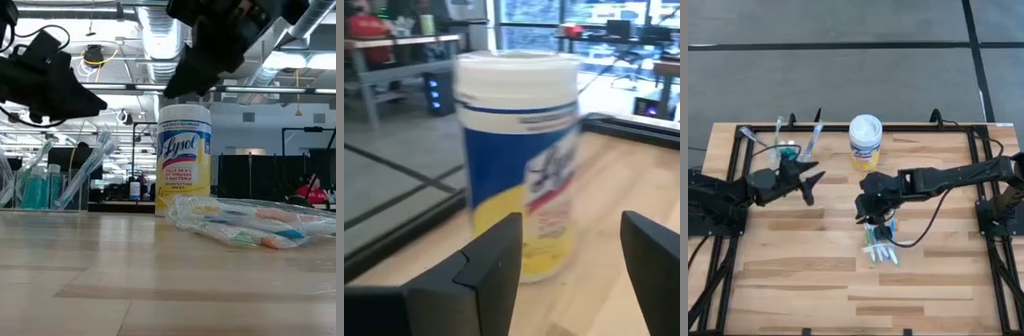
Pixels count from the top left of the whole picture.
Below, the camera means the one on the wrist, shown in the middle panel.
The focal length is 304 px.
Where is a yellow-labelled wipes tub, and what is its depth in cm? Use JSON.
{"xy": [518, 160], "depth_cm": 23.9}
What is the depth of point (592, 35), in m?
3.845
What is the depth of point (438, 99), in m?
3.538
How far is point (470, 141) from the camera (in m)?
0.246
